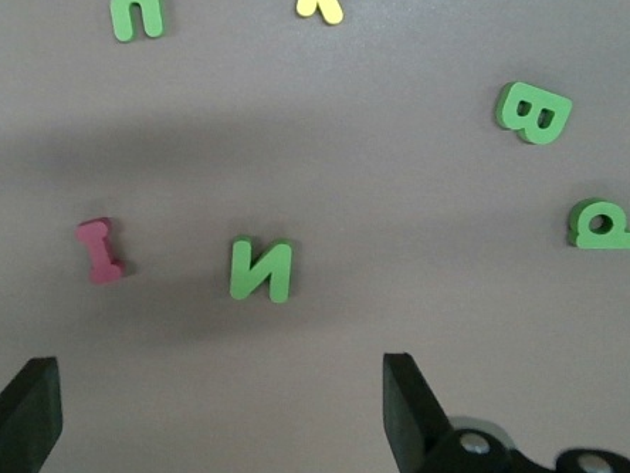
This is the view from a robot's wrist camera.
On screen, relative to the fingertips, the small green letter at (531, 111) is higher.
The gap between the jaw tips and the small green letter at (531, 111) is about 190 millimeters.
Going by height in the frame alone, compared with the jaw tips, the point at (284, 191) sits higher.
